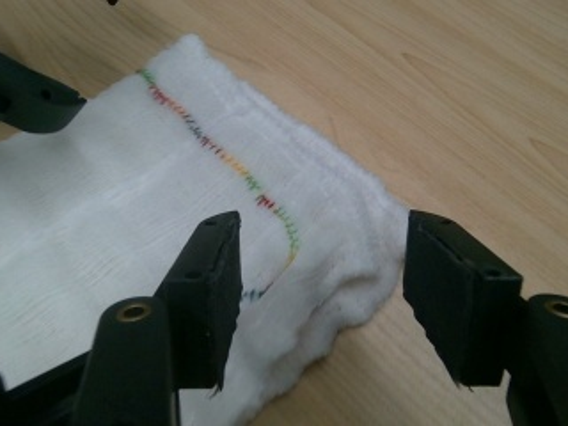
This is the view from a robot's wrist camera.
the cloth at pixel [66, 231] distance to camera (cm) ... 14.3
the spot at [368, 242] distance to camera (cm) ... 13.9
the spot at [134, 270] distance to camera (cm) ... 12.7
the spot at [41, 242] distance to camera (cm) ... 14.1
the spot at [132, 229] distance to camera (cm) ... 14.5
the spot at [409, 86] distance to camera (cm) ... 19.1
